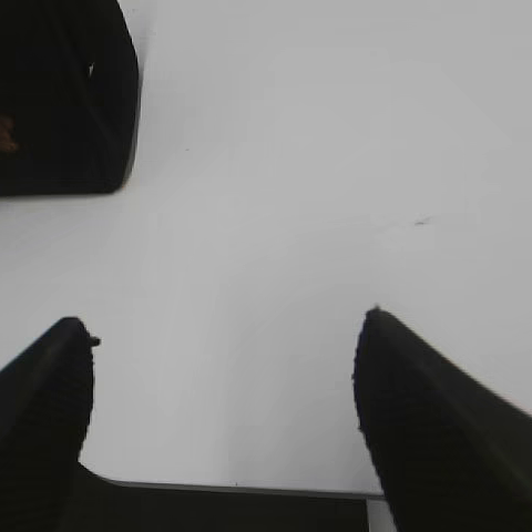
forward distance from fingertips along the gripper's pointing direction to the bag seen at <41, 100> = 276 mm.
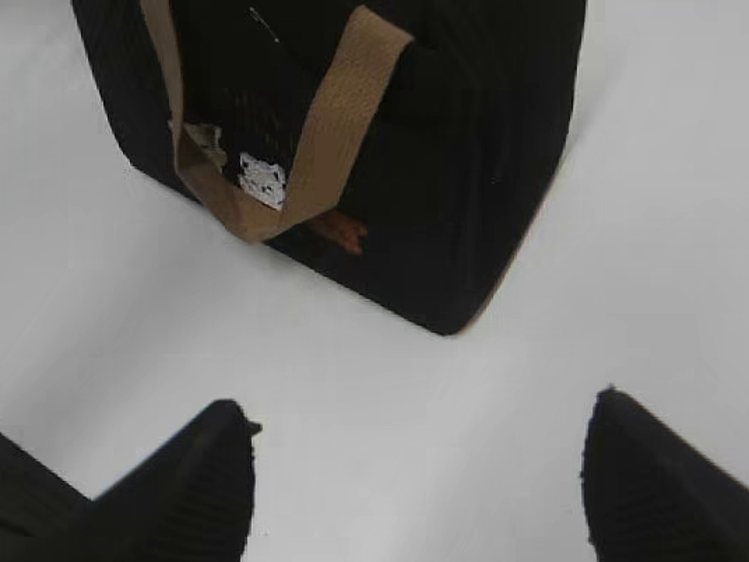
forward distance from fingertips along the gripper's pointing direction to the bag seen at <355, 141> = 211 mm.
